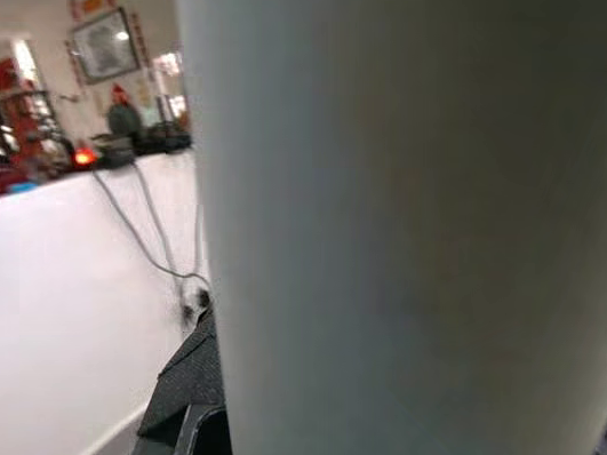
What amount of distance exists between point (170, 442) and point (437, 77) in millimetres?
59

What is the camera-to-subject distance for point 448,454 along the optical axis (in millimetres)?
57

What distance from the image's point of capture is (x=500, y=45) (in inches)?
1.56

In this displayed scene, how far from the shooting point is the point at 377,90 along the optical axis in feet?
0.14

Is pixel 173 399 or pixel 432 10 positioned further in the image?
pixel 173 399

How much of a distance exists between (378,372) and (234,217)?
0.077 ft

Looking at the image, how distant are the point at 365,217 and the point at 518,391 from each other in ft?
0.09

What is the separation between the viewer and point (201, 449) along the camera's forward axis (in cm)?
6.6

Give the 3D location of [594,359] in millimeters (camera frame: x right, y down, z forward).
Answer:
(33, 15, 52)

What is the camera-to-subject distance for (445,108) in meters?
0.04

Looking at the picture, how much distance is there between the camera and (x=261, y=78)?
0.146 ft

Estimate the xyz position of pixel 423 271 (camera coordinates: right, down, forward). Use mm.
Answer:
(12, 4, 46)

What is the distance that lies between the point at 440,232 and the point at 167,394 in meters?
0.05

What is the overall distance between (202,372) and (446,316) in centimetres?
4.3

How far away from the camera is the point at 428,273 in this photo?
46 millimetres

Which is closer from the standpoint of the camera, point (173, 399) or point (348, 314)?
point (348, 314)

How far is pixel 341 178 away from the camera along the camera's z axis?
45mm

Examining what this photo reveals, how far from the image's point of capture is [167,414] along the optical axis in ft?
0.23

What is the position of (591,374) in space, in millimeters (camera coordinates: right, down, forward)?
(33, 17, 53)
